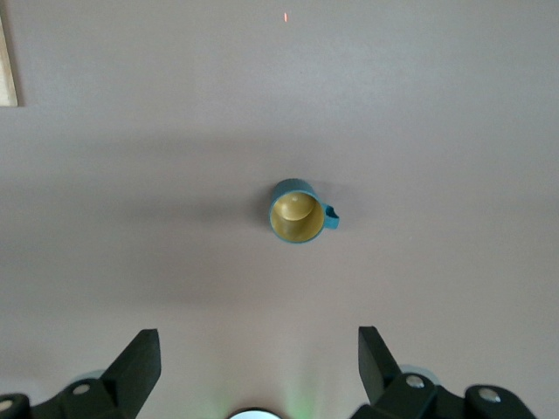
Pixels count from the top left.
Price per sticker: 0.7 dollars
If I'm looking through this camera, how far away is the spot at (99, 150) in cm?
It's roughly 54.8 centimetres from the lens.

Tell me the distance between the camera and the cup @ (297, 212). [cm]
Its depth is about 57.3 centimetres.

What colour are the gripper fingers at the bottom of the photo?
Black

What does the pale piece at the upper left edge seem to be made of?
It looks like it is made of light wood.

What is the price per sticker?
0.7 dollars

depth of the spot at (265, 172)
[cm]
I'd say 55.9 centimetres.

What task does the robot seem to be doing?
Probably reaching to pick up a mug

